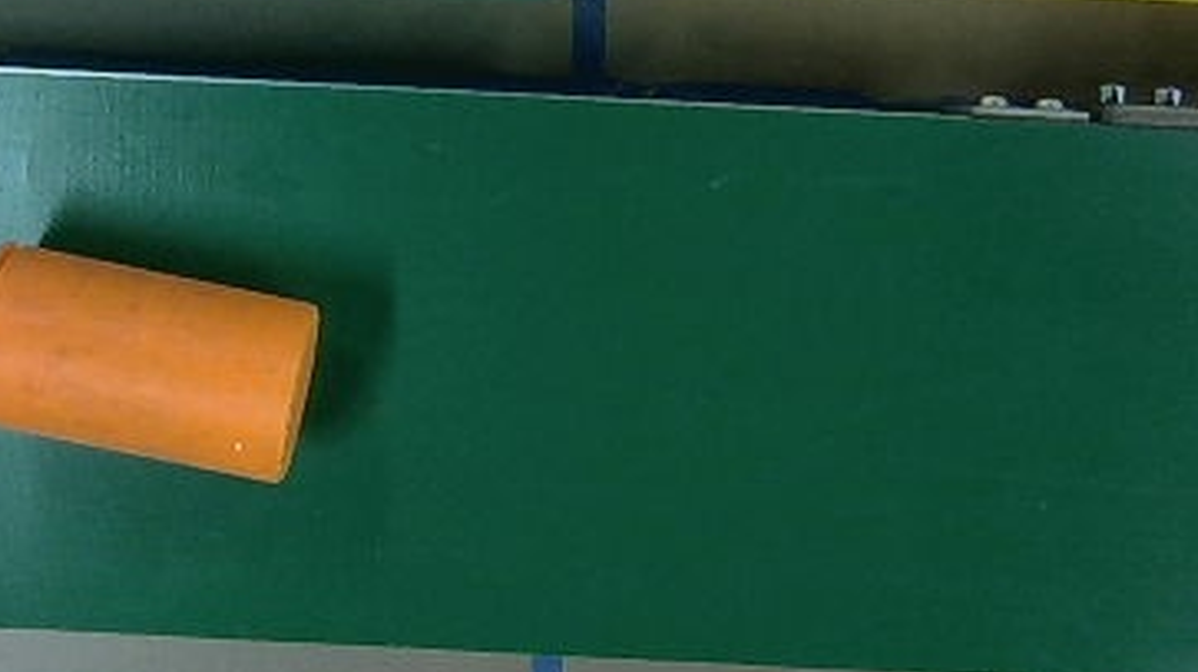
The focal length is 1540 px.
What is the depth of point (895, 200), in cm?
40.2
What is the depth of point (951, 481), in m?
0.41
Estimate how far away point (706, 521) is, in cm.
41.2
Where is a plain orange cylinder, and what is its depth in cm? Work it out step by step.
Pixel: (91, 352)
Endpoints: (116, 447), (153, 273)
Size in the image = sqrt((153 - 116)**2 + (447 - 273)**2) = 178 px
True size ~ 4.4 cm
Depth = focal length * true size / size in the image = 1540 * 4.4 / 178 = 38.1 cm
